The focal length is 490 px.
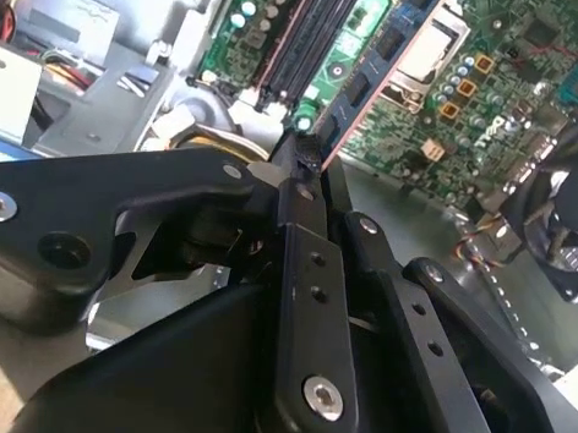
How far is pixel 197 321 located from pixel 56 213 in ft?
0.090

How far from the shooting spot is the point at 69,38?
0.259 meters

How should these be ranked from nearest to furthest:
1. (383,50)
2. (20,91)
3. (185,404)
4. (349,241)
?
1. (185,404)
2. (349,241)
3. (383,50)
4. (20,91)

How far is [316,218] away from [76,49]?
21.4 centimetres

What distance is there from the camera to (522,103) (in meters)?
0.334

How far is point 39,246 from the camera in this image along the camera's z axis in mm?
69

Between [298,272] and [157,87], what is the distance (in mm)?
230

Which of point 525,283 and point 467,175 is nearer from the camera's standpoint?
point 525,283

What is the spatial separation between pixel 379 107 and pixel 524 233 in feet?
0.409

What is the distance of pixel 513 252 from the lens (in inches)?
12.89

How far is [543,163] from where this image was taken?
30.5 cm

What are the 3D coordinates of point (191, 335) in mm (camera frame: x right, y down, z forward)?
(-14, 18, 73)

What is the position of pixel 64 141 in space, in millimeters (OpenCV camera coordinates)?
(-93, -31, 199)

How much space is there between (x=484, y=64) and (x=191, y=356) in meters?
0.308

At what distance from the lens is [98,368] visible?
6.1 cm

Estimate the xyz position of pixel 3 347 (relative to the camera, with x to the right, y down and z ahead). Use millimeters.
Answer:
(-38, 17, 65)

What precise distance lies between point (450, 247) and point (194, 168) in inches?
10.60

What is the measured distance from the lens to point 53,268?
67 millimetres

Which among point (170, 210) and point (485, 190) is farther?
point (485, 190)

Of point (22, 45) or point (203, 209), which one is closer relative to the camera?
point (203, 209)

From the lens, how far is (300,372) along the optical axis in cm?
6.6

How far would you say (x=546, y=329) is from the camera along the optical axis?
282mm

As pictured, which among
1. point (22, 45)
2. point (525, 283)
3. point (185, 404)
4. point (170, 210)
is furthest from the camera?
point (525, 283)
